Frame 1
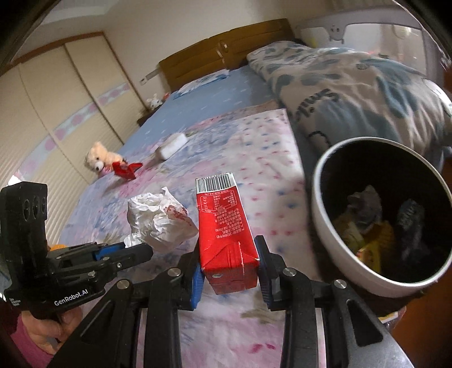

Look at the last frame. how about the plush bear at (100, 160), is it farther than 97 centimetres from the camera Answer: no
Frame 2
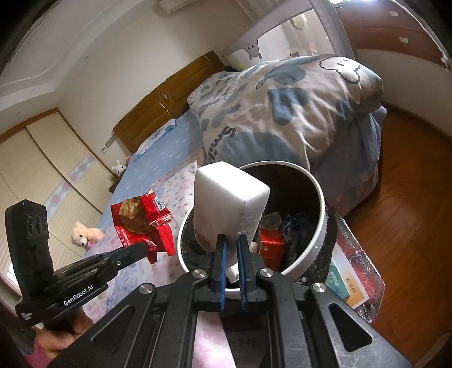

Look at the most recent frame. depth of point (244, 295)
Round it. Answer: ~7 centimetres
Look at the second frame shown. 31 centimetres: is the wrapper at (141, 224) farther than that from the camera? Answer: no
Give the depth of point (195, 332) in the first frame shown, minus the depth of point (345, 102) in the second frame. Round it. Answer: -17 centimetres
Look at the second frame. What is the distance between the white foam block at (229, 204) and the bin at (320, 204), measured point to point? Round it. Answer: ~11 centimetres
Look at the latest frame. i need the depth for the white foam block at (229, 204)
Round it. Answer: ~10 centimetres
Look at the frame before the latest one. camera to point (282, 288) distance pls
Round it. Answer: ~7 centimetres
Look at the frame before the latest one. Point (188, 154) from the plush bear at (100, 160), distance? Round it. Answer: ~50 centimetres
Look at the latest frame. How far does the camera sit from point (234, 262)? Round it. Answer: ~14 centimetres
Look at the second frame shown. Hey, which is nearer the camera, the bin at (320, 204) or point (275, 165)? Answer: the bin at (320, 204)
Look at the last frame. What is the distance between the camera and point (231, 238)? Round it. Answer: ~12 centimetres
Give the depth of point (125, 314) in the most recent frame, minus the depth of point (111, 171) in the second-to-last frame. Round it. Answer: -57 centimetres
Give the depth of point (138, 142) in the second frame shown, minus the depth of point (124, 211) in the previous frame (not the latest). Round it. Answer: 185 centimetres
